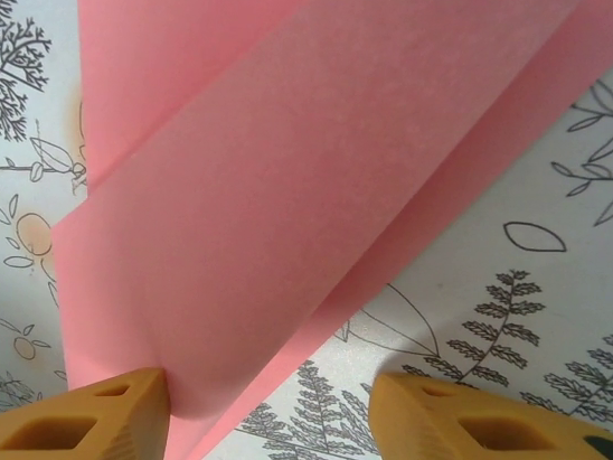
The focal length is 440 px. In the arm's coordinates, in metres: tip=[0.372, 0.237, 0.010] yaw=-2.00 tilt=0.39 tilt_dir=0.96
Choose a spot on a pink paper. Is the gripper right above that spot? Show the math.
Pink paper: at (593, 38)
Going straight down, the gripper lands at: (283, 379)
Offset right in the picture ≈ 0.043 m
Offset up in the picture ≈ 0.068 m
Picture right, in the arm's axes = (cos(yaw), sin(yaw)) = (cos(-2.00), sin(-2.00)) = (-0.416, -0.909)
Picture up, in the arm's axes = (-sin(yaw), cos(yaw)) = (0.909, -0.416)
Move = offset right · picture right + offset up · picture up = 0.043 · (-0.416, -0.909) + 0.068 · (0.909, -0.416) = (0.044, -0.067) m
Goal = tip + move = (0.372, 0.237) + (0.044, -0.067) = (0.416, 0.170) m
Length of the move = √(0.044² + (-0.067)²) = 0.080 m
Lined up (within 0.02 m)? 0.080 ≥ 0.02, so no
